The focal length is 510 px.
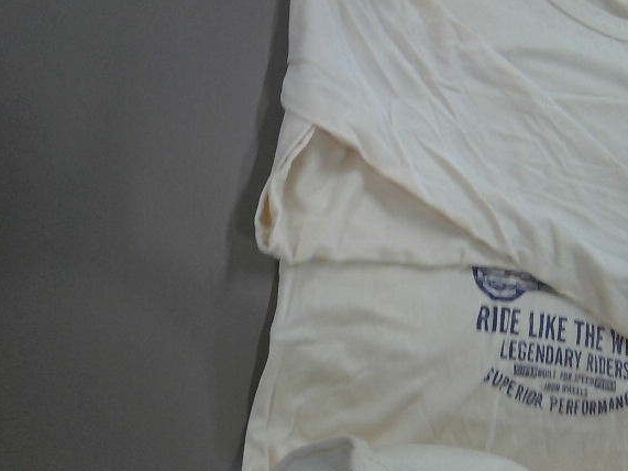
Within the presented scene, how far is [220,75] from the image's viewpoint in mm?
297

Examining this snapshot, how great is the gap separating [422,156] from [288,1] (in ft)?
0.417

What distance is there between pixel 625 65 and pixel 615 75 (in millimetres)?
15

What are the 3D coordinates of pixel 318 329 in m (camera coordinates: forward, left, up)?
(0.301, -0.003, -0.055)

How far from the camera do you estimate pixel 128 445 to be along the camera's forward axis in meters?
0.268

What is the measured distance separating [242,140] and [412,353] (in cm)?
16.5

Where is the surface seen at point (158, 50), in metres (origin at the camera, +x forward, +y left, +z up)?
(0.287, 0.087, 0.104)

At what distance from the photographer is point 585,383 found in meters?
0.352

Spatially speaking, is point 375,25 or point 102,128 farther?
point 375,25

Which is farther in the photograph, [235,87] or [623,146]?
[623,146]

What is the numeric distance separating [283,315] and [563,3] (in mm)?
310

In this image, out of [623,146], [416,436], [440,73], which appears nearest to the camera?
[416,436]

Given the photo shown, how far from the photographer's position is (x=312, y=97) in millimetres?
310

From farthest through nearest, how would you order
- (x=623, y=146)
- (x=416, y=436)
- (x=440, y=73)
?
(x=623, y=146) > (x=440, y=73) > (x=416, y=436)

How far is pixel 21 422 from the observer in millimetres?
254

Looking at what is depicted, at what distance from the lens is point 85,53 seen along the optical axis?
275 millimetres

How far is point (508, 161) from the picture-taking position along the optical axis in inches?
13.63

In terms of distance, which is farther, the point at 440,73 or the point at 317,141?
the point at 440,73

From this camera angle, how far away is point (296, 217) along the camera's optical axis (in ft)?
0.991

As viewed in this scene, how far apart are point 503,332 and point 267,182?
18.4 cm

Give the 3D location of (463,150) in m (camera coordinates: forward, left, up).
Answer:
(0.338, -0.099, 0.057)

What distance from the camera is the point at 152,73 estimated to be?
11.22 inches

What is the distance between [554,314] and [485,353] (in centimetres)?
6.3
